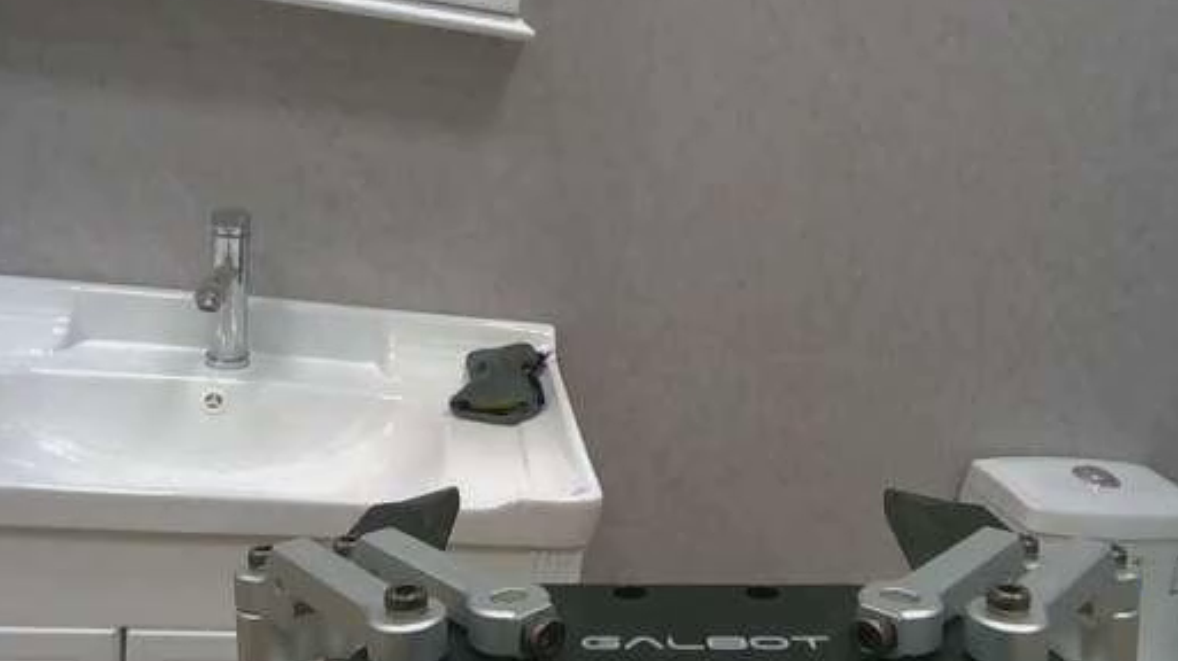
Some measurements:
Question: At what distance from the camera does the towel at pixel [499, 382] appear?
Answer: 98.5 centimetres

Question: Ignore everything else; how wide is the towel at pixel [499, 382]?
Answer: 9.1 centimetres

